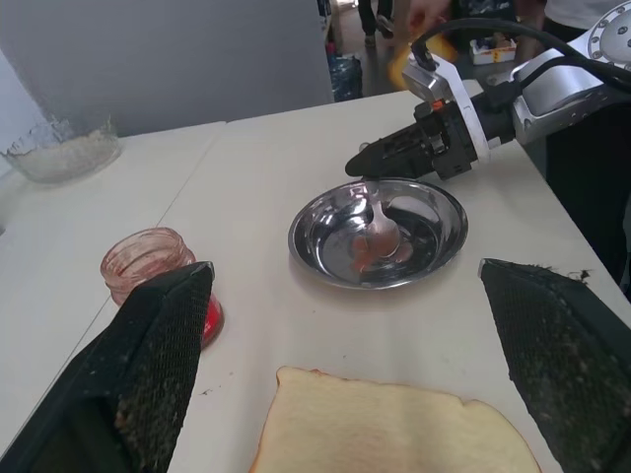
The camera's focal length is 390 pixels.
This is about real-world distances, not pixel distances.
How far are the point at (196, 208) and the point at (69, 351) from each other?
Answer: Around 193 mm.
How far are the point at (341, 401) and the point at (449, 277) from each other?
Answer: Around 122 mm.
How far are the point at (26, 180) and the point at (546, 277) from each other?
Answer: Around 786 mm.
For this photo, is the point at (26, 180) or the point at (449, 277) closer to the camera?
Answer: The point at (449, 277).
What is the distance between the camera and the point at (341, 401)?
Answer: Around 221 mm.
